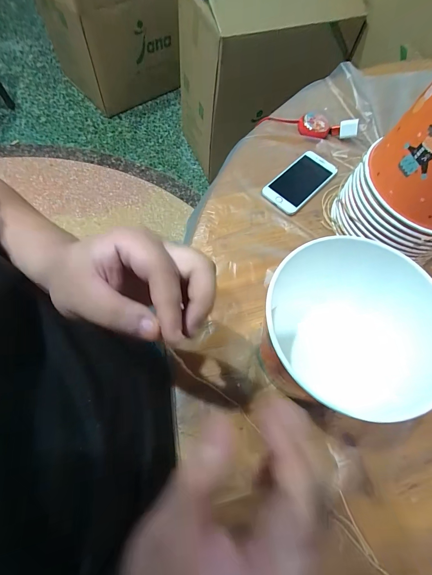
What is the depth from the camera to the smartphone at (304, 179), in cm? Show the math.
Edges: (274, 205), (323, 158)
Actual size parallel to the image plane ≈ 11.1 cm
Size in pixels = √((323 - 274)² + (205 - 158)²) = 68 px
Focal length ≈ 290 px
Depth = focal length · actual size / size in pixels = 290 · 11.1 / 68 = 47.3 cm
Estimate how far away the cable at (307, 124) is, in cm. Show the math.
Edges: (257, 122), (357, 134)
Actual size parallel to the image plane ≈ 17.8 cm
Size in pixels = √((357 - 257)² + (134 - 122)²) = 101 px
Depth = focal length · actual size / size in pixels = 290 · 17.8 / 101 = 51.1 cm
